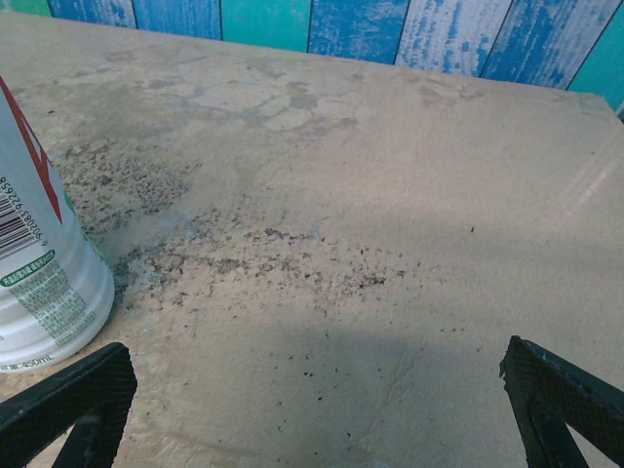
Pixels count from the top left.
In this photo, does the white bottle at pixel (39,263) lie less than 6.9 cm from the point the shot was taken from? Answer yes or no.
no
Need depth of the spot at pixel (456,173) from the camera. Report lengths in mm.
291 mm
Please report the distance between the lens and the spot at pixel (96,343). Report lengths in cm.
18.0 cm
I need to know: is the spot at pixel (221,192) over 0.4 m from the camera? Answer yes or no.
no
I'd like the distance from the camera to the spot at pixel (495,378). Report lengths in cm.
18.7 cm
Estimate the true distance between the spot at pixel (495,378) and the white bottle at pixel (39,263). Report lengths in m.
0.205 m
